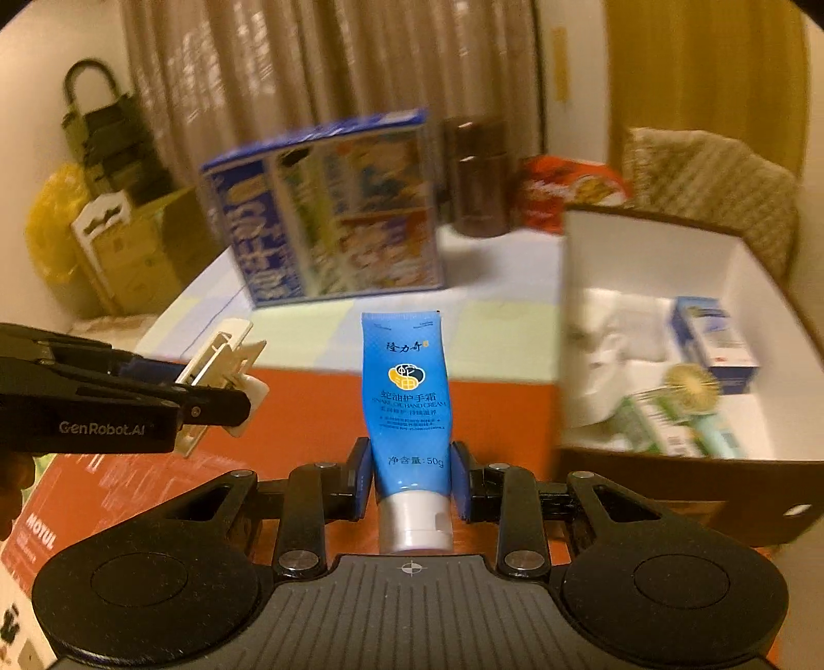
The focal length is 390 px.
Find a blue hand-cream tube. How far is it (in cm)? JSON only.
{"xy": [407, 410], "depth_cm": 14.4}
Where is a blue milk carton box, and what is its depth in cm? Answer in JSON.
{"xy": [327, 210], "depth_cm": 42.4}
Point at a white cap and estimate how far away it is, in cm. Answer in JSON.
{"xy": [413, 519], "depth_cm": 11.3}
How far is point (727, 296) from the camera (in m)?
0.37
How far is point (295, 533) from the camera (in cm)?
6.5
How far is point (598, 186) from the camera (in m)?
0.50
